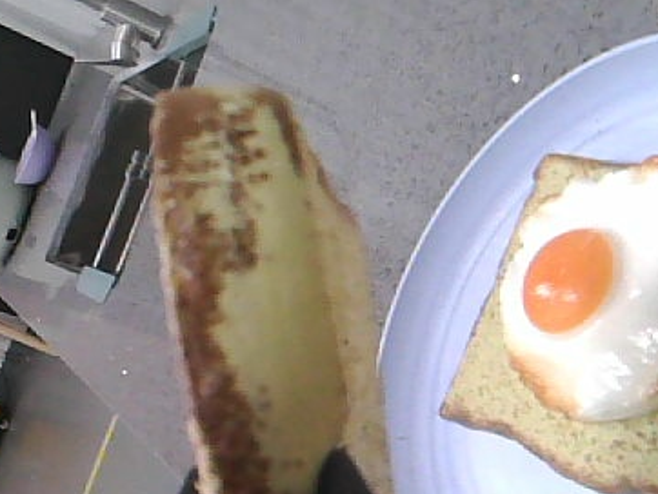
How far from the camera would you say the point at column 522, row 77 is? The camera is 17.4 inches from the point at column 522, row 77.
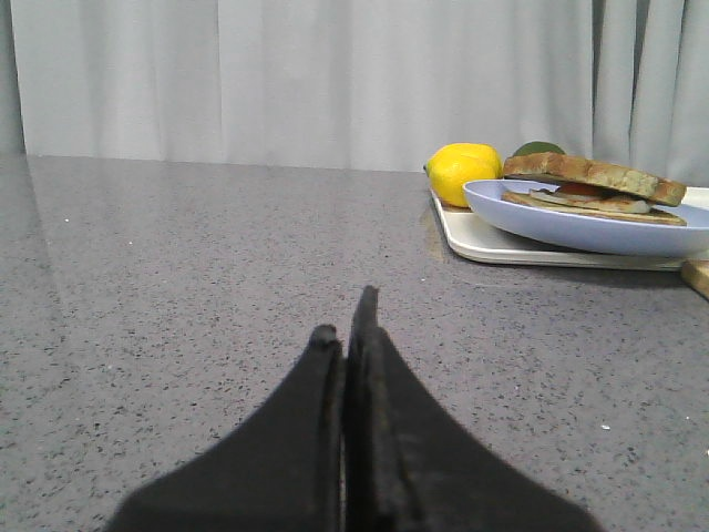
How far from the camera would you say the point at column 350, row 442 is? The camera is 3.7 inches from the point at column 350, row 442.
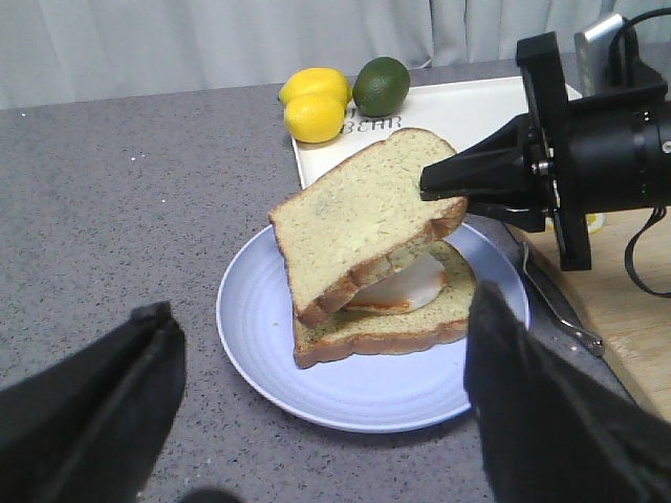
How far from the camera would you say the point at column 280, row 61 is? The camera is 29.2 inches from the point at column 280, row 61.
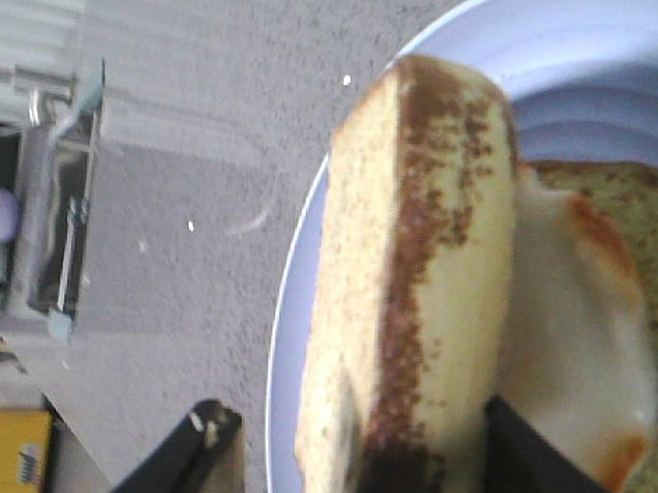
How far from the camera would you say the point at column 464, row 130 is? The camera is 3.9 inches from the point at column 464, row 130.
